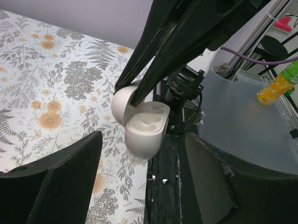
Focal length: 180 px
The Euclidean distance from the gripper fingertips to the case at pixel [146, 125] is 34 millimetres.
